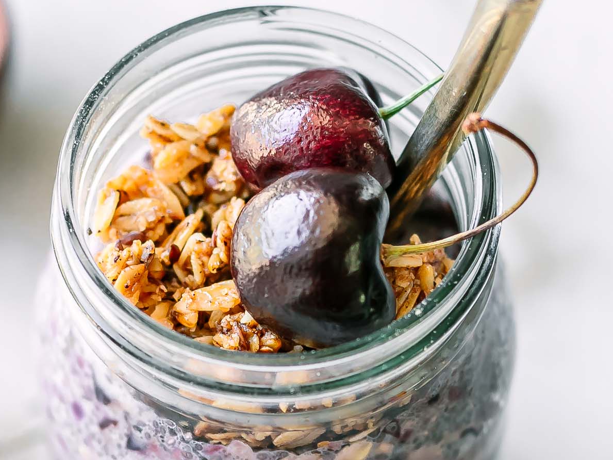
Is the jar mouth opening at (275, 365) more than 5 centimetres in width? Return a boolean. True
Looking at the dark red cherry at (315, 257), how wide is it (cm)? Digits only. 2.8
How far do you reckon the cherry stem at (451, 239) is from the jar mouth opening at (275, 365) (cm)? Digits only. 3.5
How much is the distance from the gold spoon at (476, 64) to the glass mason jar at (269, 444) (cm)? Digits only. 7.4
